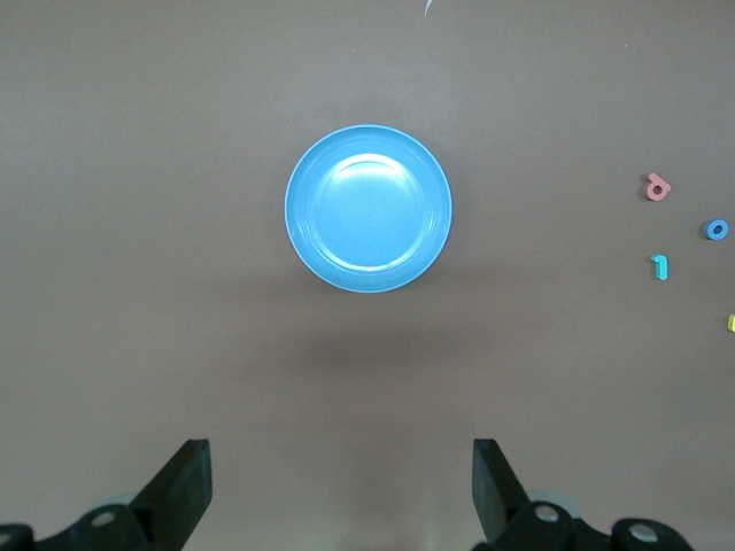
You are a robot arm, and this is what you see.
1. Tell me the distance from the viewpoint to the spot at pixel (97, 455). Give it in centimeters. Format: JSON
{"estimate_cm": 62.3}
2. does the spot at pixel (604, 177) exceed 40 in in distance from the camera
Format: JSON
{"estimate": false}
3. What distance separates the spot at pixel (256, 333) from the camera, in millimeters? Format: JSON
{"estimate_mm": 581}
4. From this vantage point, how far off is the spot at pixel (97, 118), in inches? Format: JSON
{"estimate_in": 20.7}
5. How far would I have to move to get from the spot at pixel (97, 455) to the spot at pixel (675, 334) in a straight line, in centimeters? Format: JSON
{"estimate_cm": 80.6}
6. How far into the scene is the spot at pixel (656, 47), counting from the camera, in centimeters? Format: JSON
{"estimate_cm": 50.4}
